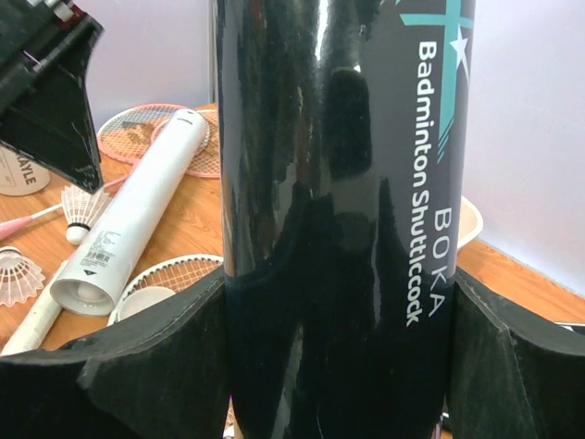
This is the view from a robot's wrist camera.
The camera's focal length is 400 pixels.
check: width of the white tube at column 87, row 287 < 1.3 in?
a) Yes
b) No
b
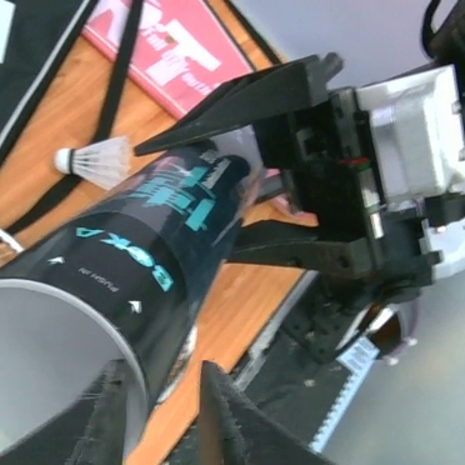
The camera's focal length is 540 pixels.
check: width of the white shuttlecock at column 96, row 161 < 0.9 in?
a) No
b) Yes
a
